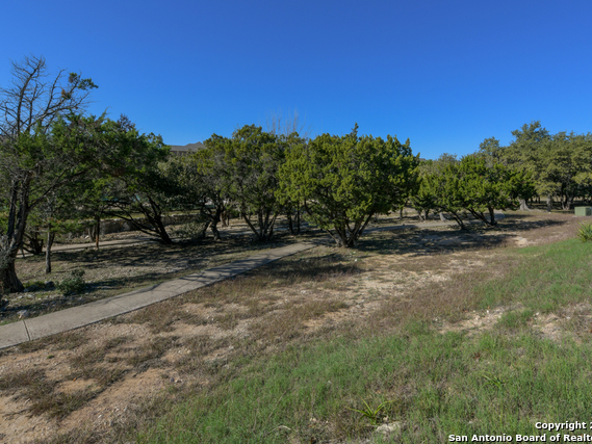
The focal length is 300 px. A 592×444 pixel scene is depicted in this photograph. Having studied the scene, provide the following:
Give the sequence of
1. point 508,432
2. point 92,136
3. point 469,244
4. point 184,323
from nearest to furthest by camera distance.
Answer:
point 508,432, point 184,323, point 92,136, point 469,244

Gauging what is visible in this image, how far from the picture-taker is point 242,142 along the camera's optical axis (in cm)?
1565

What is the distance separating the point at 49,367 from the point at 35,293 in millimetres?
5514

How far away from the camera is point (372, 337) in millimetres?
4746

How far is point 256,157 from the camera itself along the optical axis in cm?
1583

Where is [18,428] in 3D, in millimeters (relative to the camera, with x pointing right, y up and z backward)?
(-3047, -2268, -3127)

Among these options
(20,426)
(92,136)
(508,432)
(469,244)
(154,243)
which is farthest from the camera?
(154,243)

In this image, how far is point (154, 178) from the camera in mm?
15215

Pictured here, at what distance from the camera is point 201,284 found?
9111 mm

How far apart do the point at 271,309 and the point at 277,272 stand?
148 inches

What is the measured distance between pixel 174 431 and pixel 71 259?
637 inches

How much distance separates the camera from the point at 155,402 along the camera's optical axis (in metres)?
3.45

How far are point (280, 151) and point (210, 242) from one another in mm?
7666

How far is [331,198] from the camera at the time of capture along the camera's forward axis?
44.7 ft

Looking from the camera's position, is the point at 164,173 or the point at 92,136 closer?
the point at 92,136

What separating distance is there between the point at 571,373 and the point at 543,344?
74 cm

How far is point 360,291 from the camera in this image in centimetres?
807

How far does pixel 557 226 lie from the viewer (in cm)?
2067

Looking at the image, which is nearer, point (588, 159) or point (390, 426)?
point (390, 426)

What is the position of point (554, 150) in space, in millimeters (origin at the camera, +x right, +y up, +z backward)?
(26721, 7462, -31792)

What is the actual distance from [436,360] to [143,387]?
3777mm

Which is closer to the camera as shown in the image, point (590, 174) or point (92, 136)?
point (92, 136)

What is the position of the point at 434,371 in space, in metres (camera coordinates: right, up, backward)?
(1.53, -1.66, -3.34)
